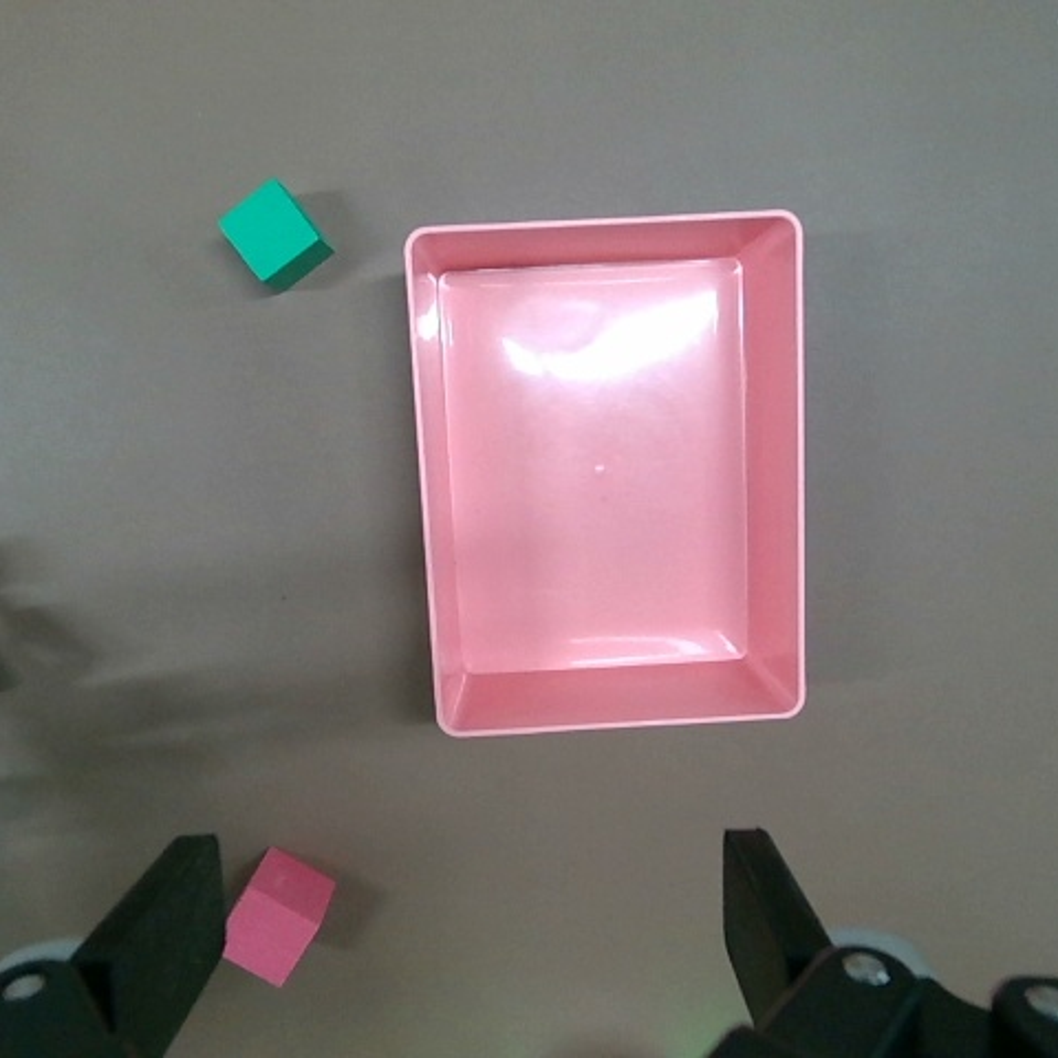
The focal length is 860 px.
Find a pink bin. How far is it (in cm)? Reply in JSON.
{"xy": [609, 364], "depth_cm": 61.9}
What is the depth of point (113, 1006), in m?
0.111
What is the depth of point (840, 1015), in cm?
9.5
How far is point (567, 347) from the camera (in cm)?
61.7
